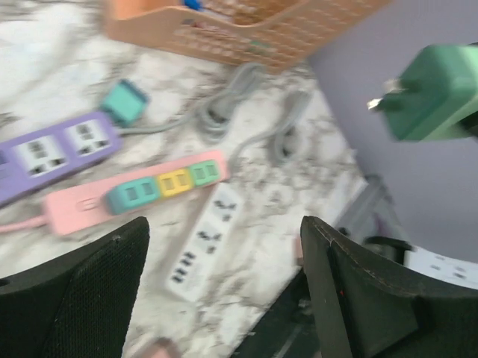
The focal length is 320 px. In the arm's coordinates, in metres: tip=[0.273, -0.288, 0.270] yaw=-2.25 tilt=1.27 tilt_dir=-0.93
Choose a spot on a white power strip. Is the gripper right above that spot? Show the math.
White power strip: at (190, 268)
Where the gripper would land: (81, 258)
Offset right in the picture ≈ 0.115 m
Offset up in the picture ≈ -0.009 m
Picture right, in the arm's axes = (cos(yaw), sin(yaw)) = (cos(-2.25), sin(-2.25)) = (-0.628, -0.778)
Picture up, in the arm's axes = (-sin(yaw), cos(yaw)) = (0.778, -0.628)
Move = offset right * picture right + offset up * picture up = 0.115 * (-0.628, -0.778) + (-0.009) * (0.778, -0.628) = (-0.079, -0.084) m
Goal = tip + move = (0.273, -0.288) + (-0.079, -0.084) = (0.194, -0.372) m
Length of the move = sqrt((-0.079)^2 + (-0.084)^2) = 0.115 m
Lined up (within 0.02 m)? 0.115 >= 0.02, so no
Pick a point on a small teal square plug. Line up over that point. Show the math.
Small teal square plug: at (124, 104)
Where the gripper would land: (81, 258)
Offset right in the picture ≈ 0.017 m
Offset up in the picture ≈ 0.177 m
Picture right, in the arm's axes = (cos(yaw), sin(yaw)) = (cos(-2.25), sin(-2.25)) = (-0.628, -0.778)
Picture up, in the arm's axes = (-sin(yaw), cos(yaw)) = (0.778, -0.628)
Move = offset right * picture right + offset up * picture up = 0.017 * (-0.628, -0.778) + 0.177 * (0.778, -0.628) = (0.127, -0.124) m
Goal = tip + move = (0.273, -0.288) + (0.127, -0.124) = (0.400, -0.412) m
Length of the move = sqrt(0.127^2 + (-0.124)^2) = 0.177 m
Lined up already (within 0.02 m)? 0.177 >= 0.02, so no
